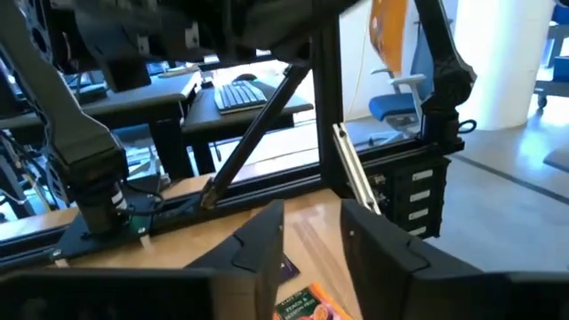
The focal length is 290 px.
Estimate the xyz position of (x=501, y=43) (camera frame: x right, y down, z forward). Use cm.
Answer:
(157.9, -87.9, 209.2)

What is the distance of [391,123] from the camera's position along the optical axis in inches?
79.01

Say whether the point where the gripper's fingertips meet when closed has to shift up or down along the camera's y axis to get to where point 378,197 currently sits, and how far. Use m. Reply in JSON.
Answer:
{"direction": "down", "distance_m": 0.043}

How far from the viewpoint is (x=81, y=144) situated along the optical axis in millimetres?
363

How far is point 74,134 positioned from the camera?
361 millimetres

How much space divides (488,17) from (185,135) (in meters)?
2.41

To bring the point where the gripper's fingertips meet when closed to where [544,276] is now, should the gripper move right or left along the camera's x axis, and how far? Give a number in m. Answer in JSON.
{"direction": "right", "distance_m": 0.023}

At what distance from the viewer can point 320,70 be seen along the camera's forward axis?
15.95 inches

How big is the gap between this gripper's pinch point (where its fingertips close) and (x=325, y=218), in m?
0.32

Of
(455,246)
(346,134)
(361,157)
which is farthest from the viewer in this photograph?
(455,246)

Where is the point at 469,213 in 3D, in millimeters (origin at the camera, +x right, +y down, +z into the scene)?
(923, 258, 1442)

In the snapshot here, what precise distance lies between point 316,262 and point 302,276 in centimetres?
2.6

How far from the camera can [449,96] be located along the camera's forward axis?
1.625ft

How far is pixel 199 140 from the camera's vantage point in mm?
732

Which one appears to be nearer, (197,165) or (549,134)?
(197,165)

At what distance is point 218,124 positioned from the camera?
724 millimetres

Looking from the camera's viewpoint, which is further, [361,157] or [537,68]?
[537,68]

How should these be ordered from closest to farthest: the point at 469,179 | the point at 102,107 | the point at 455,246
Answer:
the point at 102,107, the point at 455,246, the point at 469,179

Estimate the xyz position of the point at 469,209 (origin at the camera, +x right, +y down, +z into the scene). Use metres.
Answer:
(0.942, 0.240, 1.471)

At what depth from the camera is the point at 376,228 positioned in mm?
80

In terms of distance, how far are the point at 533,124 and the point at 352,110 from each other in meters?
1.45

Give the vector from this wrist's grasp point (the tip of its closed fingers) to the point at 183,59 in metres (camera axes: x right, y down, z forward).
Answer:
(-0.064, -0.073, 0.040)

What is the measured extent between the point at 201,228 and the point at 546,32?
9.241 ft

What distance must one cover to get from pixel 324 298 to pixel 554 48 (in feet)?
10.65

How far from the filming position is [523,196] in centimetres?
150.6

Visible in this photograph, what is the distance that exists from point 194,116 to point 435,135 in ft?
1.90

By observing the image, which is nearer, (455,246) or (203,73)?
(203,73)
